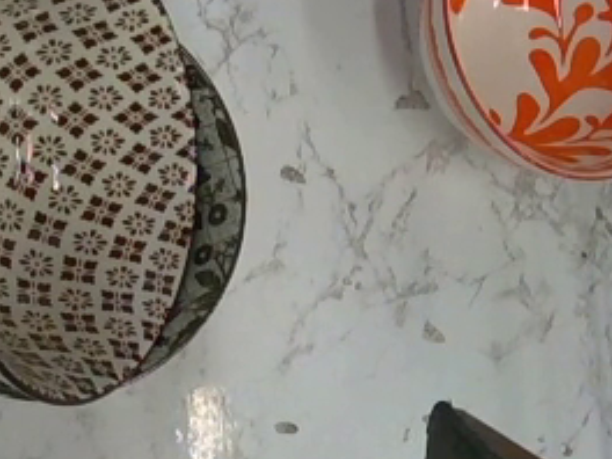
(1) Can you tell me which is farther away, the spot at [91, 385] or the spot at [515, 344]?
Solution: The spot at [515, 344]
(2) Compute the depth difference, the spot at [402, 216] minus the spot at [168, 399]. No need to be exact.
Solution: Approximately 5 centimetres
(3) Find the real distance, not the image one, between the spot at [66, 425] and the spot at [515, 344]. No need to be exact.
Solution: Approximately 19 centimetres
(4) Quick sanity check: the spot at [151, 272] more than 10 centimetres out from the camera?
Solution: Yes
